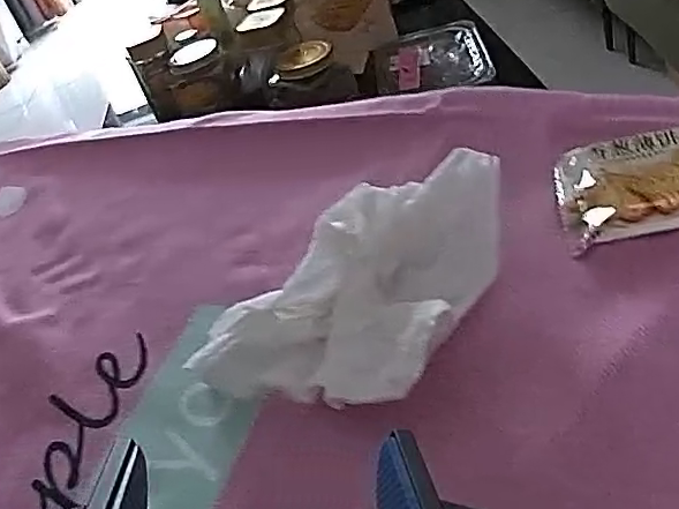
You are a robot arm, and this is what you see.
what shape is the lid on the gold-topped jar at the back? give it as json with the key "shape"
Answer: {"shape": "round"}
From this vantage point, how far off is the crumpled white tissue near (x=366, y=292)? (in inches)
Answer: 8.5
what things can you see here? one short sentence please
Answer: there's a crumpled white tissue, a wrapped snack-like packet, a pink cloth, some jars and a clear plastic container.
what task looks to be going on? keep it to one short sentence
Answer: it looks like the gripper is about to pick up the crumpled white tissue from the pink cloth.
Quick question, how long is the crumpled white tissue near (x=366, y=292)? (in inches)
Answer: 4.0
